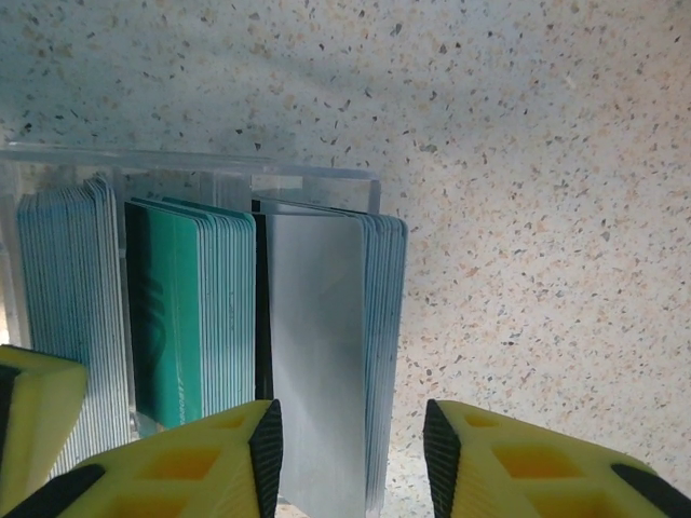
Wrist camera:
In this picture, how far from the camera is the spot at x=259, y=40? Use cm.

15.3 cm

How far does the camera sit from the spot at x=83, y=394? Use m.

0.110 m

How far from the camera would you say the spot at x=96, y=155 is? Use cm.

15.0 cm

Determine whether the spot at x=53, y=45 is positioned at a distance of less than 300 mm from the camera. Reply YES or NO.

YES

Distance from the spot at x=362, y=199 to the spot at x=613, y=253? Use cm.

13.1 cm

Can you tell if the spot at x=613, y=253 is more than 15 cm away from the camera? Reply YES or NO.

YES

